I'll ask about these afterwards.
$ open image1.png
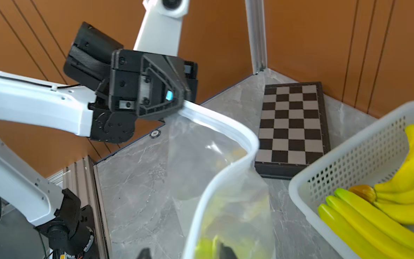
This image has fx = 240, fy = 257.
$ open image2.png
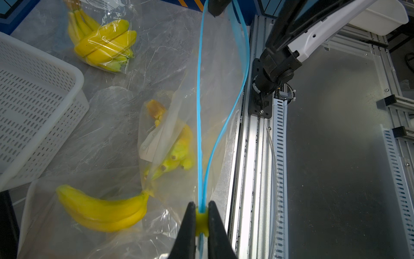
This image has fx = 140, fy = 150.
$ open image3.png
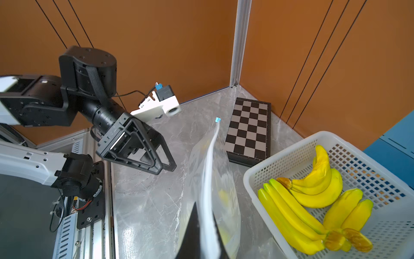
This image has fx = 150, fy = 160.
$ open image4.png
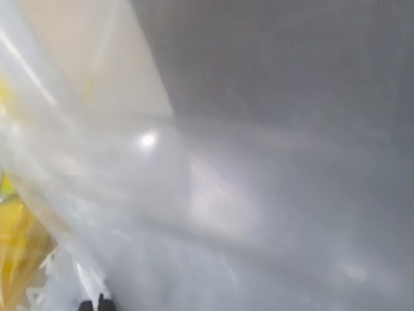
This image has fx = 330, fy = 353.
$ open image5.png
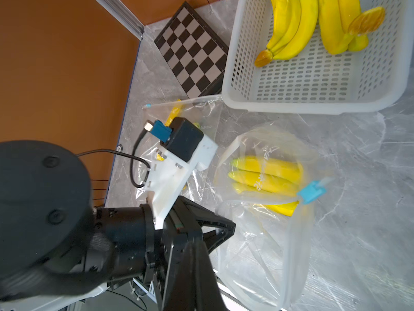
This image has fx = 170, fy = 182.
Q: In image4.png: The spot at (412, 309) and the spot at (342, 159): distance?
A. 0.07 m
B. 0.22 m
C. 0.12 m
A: A
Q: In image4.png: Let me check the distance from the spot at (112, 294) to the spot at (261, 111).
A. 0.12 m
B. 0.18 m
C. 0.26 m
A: A
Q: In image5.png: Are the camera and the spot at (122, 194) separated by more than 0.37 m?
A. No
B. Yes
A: B
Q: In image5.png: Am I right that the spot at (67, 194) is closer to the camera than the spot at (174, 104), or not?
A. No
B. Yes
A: B
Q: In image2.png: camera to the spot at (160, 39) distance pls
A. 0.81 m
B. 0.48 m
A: B
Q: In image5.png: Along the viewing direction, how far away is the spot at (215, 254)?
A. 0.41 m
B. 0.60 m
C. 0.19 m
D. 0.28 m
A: A
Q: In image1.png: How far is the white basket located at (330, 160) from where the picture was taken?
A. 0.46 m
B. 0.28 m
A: A
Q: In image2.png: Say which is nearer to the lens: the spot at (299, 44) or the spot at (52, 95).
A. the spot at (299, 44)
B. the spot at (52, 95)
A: A
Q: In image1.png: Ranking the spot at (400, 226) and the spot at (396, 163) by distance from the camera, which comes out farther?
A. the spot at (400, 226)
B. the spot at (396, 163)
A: B
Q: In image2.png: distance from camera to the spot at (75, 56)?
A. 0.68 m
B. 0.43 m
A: B
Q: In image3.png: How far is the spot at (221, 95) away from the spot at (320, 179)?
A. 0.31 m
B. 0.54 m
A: B
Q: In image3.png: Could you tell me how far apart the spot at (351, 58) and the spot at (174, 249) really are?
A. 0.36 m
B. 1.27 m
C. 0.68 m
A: C
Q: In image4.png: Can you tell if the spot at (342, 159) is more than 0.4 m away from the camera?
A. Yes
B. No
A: B
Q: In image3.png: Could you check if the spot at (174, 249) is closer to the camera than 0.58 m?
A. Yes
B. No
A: A
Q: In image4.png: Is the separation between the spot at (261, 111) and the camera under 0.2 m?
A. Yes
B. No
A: A
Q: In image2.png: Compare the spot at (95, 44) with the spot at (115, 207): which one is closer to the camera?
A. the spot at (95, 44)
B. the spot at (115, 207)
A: B
